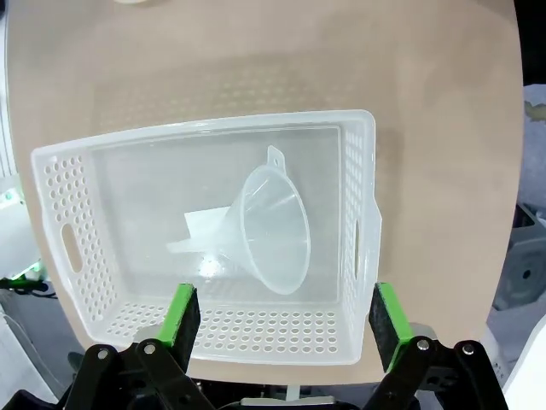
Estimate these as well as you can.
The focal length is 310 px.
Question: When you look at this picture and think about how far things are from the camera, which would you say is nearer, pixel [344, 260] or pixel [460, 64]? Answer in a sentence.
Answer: Of pixel [344, 260] and pixel [460, 64], the shallower in depth is pixel [460, 64].

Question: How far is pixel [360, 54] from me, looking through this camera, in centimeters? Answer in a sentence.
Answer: The camera sees pixel [360, 54] at a depth of 23.3 cm.

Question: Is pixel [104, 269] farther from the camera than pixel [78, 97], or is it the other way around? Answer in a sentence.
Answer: Given pixel [104, 269] and pixel [78, 97], the farther one from the lens is pixel [104, 269].

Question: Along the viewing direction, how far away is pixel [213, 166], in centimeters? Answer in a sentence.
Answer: Measured from the camera, pixel [213, 166] is 28.2 cm away.

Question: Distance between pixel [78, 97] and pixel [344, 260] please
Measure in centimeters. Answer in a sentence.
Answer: The vector from pixel [78, 97] to pixel [344, 260] has a length of 33.2 cm.

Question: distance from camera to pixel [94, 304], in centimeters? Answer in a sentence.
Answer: Pixel [94, 304] lies at roughly 29.2 cm from the camera.

